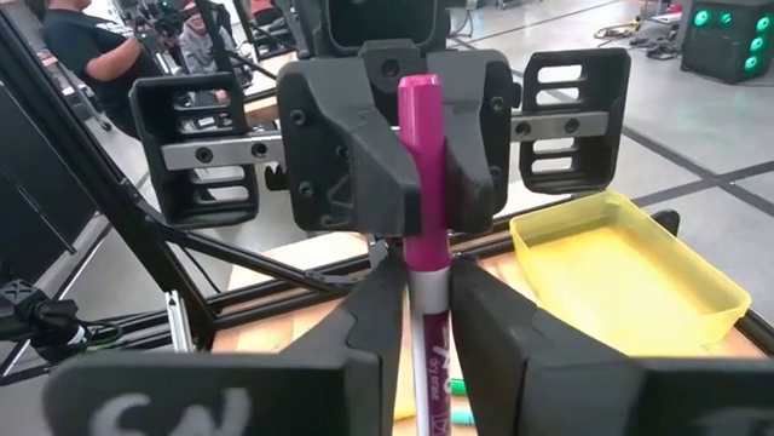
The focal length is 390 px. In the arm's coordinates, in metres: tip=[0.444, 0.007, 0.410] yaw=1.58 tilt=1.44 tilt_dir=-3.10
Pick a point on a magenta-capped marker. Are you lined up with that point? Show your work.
Magenta-capped marker: at (420, 96)
Going straight down, the gripper lands at: (423, 282)
Offset right in the image ≈ 0.009 m
Offset up in the image ≈ 0.013 m
Image right, in the arm's axes = (cos(yaw), sin(yaw)) = (cos(1.58), sin(1.58)) = (-0.009, 1.000)
Image up, in the arm's axes = (-sin(yaw), cos(yaw)) = (-1.000, -0.009)
Move = offset right * image right + offset up * image up = 0.009 * (-0.009, 1.000) + 0.013 * (-1.000, -0.009) = (-0.013, 0.009) m
Target = tip + move = (0.444, 0.007) + (-0.013, 0.009) = (0.431, 0.016) m
Distance to move = sqrt((-0.013)^2 + 0.009^2) = 0.016 m
Lined up (within 0.02 m)? 0.016 < 0.02, so yes
